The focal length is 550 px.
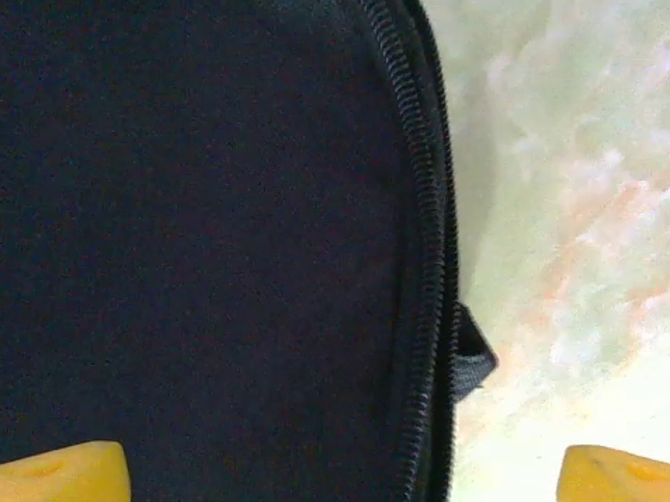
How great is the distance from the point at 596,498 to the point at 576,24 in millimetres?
166

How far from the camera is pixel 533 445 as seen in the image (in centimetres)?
19.1

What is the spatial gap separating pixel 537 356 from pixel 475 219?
0.053 m

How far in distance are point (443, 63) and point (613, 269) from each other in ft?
0.305

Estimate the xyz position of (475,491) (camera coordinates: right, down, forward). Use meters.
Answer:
(0.050, 0.085, 0.192)

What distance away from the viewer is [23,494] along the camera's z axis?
71mm

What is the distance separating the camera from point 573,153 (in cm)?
19.1

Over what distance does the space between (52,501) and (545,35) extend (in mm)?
196

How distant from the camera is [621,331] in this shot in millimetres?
189

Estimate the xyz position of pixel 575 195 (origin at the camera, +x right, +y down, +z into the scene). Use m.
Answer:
(0.083, -0.019, 0.191)

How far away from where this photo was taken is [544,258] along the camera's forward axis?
0.191 meters

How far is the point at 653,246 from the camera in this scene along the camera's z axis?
189mm

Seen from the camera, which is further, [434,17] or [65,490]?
[434,17]

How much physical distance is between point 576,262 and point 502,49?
0.079 m

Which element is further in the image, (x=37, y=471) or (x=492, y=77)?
(x=492, y=77)

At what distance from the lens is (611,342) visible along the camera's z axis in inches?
7.47

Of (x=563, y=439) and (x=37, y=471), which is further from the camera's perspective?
(x=563, y=439)

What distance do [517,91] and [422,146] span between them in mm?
95

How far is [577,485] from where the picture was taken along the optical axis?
3.40 inches

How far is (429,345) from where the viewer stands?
4.51 inches

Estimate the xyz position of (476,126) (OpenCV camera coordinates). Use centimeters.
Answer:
(4.9, -4.3, 19.3)
